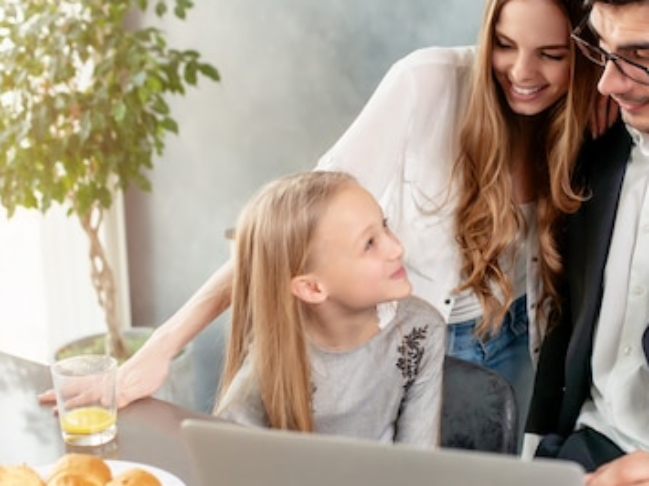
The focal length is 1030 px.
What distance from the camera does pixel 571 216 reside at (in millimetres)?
1722

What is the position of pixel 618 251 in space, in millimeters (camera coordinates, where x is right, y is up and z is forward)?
(469, -13, 1623)

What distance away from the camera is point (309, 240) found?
1.61 meters

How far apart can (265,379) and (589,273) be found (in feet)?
1.77

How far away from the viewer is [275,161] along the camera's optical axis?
10.8 ft

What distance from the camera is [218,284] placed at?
1.69m

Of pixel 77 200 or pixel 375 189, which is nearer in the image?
pixel 375 189

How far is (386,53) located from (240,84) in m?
0.55

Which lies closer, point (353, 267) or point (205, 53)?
point (353, 267)

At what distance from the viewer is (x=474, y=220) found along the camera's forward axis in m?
1.88

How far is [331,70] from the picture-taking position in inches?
122

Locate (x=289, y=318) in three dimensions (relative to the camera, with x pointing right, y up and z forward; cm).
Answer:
(-5, -12, 158)

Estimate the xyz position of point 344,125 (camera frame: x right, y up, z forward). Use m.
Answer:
(0.06, 0.35, 3.12)

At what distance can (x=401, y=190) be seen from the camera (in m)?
1.98

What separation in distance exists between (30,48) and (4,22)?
10cm

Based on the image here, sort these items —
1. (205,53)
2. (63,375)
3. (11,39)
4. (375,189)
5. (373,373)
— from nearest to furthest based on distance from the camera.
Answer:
1. (63,375)
2. (373,373)
3. (375,189)
4. (11,39)
5. (205,53)

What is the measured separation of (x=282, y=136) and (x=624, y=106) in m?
1.85

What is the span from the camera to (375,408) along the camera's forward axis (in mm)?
1637

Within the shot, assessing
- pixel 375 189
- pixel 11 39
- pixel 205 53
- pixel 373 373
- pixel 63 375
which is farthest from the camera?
pixel 205 53

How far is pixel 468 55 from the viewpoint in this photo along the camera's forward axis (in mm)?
2013

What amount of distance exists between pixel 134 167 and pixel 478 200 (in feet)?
4.22

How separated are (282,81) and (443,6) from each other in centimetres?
61

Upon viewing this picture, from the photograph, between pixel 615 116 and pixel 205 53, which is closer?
pixel 615 116
